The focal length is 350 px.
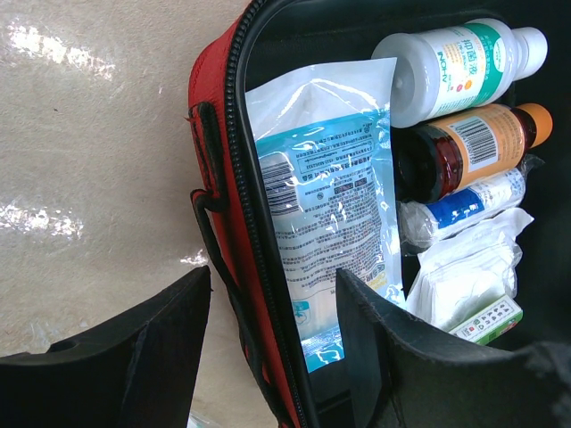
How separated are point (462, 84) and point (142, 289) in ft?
0.64

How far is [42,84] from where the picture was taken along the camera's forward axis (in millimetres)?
148

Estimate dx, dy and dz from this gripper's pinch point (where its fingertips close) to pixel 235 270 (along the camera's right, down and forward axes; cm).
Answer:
(-1.6, -0.1, 0.4)

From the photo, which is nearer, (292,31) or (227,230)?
(227,230)

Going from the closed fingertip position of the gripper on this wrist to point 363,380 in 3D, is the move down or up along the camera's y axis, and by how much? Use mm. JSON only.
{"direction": "down", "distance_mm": 21}

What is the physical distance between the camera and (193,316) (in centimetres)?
11.9

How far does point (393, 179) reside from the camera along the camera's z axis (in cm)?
21.1

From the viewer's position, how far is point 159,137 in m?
0.17

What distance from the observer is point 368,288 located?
0.380ft

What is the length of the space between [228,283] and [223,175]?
0.05 meters

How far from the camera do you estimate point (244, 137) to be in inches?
4.05

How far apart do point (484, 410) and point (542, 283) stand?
255mm

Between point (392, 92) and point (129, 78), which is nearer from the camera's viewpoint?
point (129, 78)

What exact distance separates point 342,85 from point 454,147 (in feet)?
0.22

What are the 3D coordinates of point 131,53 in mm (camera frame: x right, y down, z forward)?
(-73, -75, 158)

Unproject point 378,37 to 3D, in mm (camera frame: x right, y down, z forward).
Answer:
(49, -101, 195)

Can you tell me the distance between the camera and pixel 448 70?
0.16 m

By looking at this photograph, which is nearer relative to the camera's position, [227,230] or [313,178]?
[227,230]

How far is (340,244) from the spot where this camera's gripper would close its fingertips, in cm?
5.8

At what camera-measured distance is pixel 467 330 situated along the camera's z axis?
0.23 m

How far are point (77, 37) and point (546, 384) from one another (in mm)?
189

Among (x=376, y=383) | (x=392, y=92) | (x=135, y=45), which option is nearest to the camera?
(x=376, y=383)

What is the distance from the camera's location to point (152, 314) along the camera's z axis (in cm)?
9.3

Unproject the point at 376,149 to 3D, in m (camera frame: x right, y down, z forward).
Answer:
(0.046, -0.036, 0.187)

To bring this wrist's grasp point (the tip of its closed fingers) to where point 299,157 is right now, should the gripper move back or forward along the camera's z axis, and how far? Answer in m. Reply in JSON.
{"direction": "forward", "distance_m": 0.023}

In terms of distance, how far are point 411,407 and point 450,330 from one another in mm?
204

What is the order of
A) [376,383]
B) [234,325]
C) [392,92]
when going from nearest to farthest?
1. [376,383]
2. [392,92]
3. [234,325]
